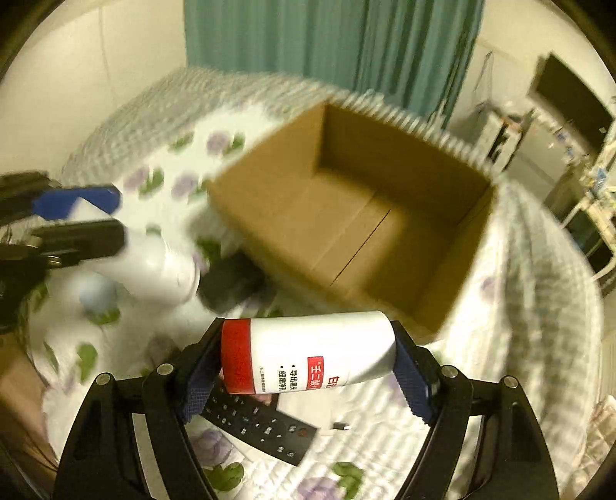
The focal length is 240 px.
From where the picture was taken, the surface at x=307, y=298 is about 20.7 cm away.
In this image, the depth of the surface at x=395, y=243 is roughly 26.4 cm.
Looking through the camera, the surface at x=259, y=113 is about 38.5 cm away.
